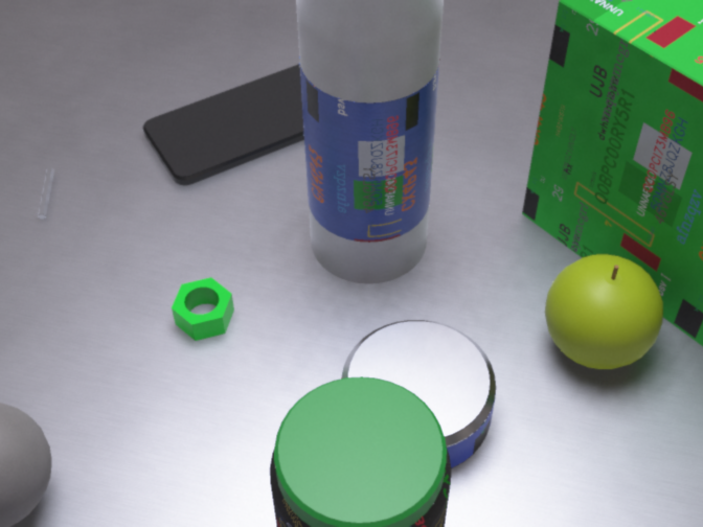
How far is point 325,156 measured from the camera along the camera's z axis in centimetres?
57.4

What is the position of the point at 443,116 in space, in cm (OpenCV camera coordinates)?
(6.7, -10.7, 74.7)

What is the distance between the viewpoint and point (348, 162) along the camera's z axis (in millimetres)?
568

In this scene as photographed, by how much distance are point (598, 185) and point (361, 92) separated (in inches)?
6.62

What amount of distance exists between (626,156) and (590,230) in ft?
0.237

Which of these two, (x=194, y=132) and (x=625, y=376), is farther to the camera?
(x=194, y=132)

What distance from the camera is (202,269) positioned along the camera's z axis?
65.7 cm

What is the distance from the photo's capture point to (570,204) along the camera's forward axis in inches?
25.13

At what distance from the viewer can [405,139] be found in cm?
55.9

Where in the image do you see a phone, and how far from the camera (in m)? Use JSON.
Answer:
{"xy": [229, 128], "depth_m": 0.729}

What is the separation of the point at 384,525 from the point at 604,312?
0.651 ft

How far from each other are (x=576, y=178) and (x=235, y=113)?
0.256 meters

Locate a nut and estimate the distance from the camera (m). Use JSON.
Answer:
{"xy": [199, 297], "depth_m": 0.632}

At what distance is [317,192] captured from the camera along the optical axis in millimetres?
607

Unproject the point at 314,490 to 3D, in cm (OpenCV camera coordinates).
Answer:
(-1.6, 9.7, 44.0)

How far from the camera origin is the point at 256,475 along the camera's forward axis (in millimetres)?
562

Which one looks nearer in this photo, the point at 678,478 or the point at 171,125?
the point at 678,478

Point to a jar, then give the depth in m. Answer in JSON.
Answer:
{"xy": [360, 459], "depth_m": 0.450}

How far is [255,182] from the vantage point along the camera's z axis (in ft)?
2.316

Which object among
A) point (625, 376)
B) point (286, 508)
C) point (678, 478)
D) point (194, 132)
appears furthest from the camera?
point (194, 132)
